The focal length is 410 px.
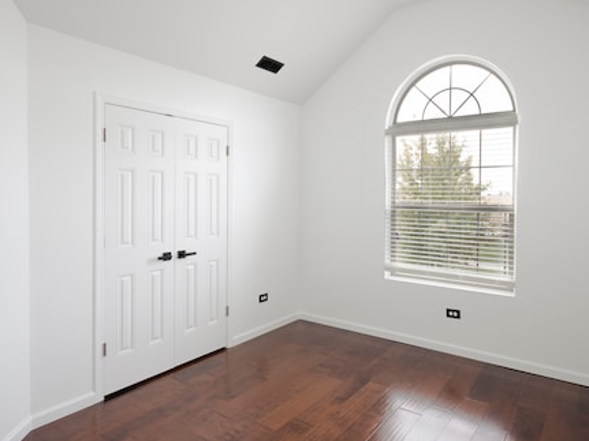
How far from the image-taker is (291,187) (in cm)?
469

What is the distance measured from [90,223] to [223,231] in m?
1.23

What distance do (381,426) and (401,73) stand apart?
3104 mm

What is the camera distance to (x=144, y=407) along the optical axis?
299 cm

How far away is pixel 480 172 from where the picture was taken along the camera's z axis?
142 inches

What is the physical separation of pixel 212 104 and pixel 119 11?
3.68 feet

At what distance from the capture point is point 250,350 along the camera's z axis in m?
4.00

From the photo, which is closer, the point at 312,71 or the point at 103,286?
the point at 103,286

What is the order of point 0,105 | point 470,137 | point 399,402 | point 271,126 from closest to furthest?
point 0,105
point 399,402
point 470,137
point 271,126

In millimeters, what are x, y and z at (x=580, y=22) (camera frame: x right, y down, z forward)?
(2210, -1532, 2930)

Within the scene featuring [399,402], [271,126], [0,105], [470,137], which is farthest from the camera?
[271,126]

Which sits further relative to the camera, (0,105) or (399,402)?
(399,402)

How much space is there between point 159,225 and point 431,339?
267 centimetres

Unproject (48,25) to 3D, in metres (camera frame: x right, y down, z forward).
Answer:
(-1.55, -1.25, 2.67)

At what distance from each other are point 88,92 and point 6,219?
1.01m

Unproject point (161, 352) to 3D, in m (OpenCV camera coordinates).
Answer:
(-1.06, 1.07, 3.48)

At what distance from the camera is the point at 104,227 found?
306 cm

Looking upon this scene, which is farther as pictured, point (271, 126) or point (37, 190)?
point (271, 126)

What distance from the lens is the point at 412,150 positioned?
4011 millimetres

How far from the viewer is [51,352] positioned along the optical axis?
111 inches

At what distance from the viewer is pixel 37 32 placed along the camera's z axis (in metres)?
2.65

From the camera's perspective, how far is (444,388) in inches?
123

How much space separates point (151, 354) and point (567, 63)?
13.2ft
